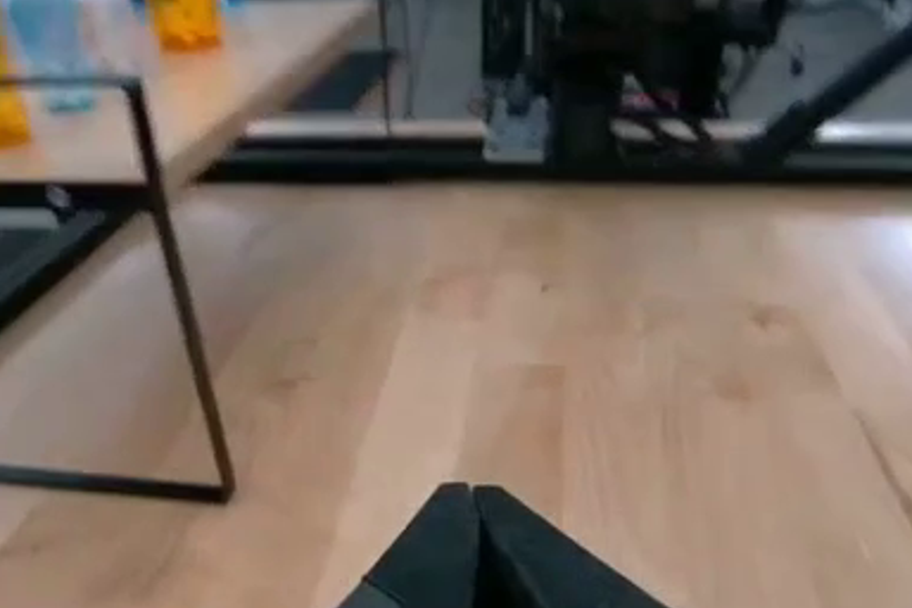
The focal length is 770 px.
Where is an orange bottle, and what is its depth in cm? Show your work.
Location: (188, 22)
Edge pixels: (148, 4), (219, 4)
Size in pixels = 219 − 148 = 71 px
True size ≈ 4.0 cm
Distance from the camera = focal length × true size ÷ size in pixels = 770 × 4.0 ÷ 71 = 43.4 cm
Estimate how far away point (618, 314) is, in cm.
46.2
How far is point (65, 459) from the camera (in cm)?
37.2
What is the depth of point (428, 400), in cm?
40.0
